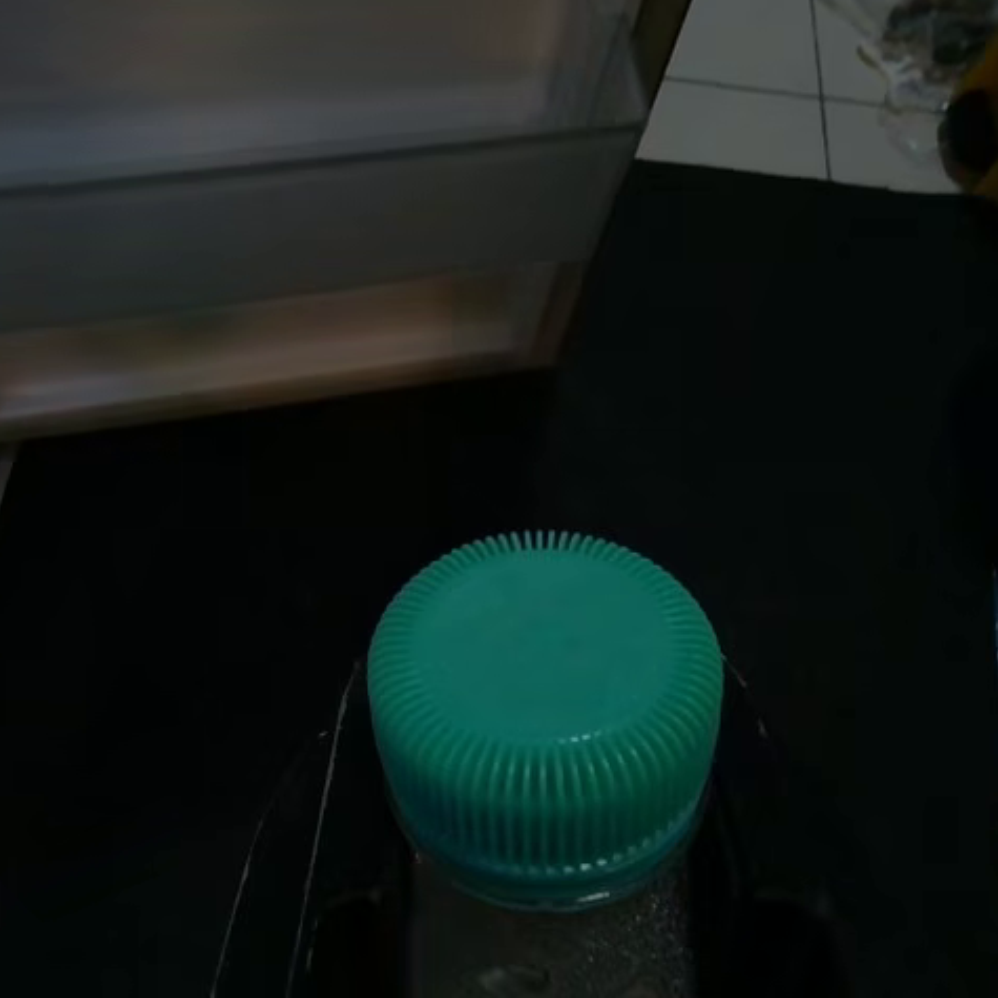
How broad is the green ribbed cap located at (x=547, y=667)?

Best guess: 0.028m.

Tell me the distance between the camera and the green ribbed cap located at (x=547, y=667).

About 0.068m from the camera.

